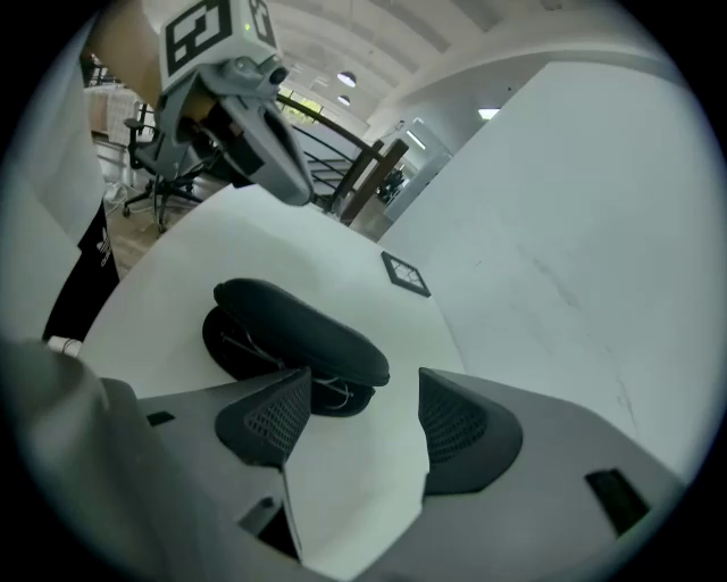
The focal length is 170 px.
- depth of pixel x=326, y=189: 237.0 cm
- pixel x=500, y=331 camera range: 32.2 cm
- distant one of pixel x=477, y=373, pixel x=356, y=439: pixel x=477, y=373
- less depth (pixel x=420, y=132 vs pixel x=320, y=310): pixel x=320, y=310
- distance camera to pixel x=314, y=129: 178.8 cm
